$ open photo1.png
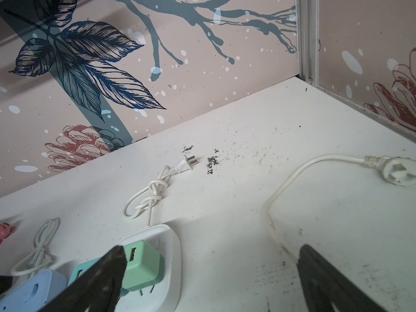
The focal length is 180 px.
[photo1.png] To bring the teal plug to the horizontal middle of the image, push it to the right.
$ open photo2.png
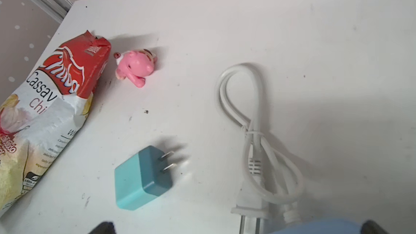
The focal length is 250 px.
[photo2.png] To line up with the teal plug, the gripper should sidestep left.
